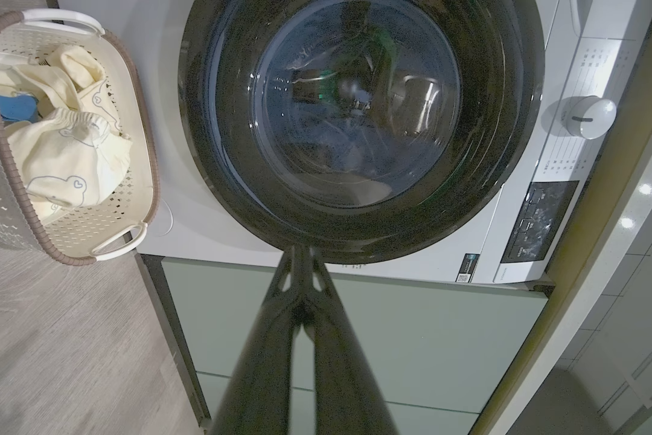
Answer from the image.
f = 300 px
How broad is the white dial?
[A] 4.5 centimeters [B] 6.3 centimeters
[B]
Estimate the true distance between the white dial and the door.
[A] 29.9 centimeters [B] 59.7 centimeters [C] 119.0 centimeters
[A]
